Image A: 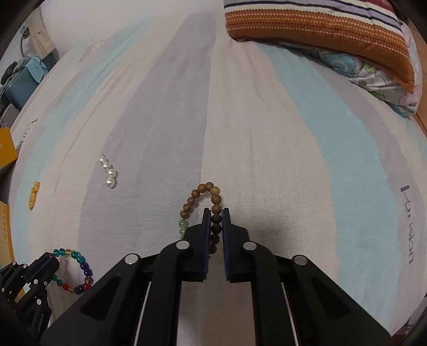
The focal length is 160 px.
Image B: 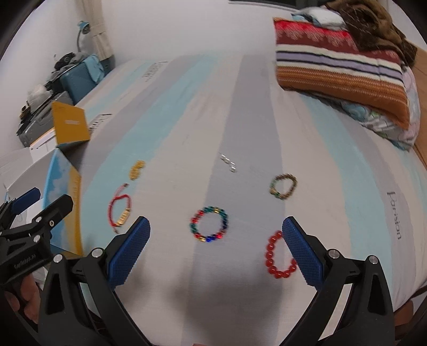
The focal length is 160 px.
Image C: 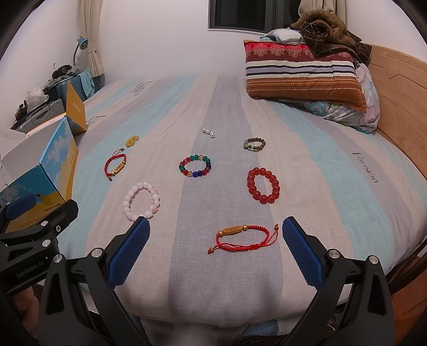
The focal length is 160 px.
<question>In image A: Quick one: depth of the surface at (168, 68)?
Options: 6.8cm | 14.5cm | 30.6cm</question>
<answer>30.6cm</answer>
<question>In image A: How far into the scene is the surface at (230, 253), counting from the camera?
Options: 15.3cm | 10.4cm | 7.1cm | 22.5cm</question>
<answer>7.1cm</answer>
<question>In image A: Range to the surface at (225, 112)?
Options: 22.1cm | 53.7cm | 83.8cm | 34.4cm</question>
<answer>22.1cm</answer>
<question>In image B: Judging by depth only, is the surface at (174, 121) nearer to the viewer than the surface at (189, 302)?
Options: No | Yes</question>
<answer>No</answer>
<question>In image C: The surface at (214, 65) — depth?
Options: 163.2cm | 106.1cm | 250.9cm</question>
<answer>106.1cm</answer>
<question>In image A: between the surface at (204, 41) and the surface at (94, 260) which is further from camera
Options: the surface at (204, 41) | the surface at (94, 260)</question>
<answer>the surface at (204, 41)</answer>
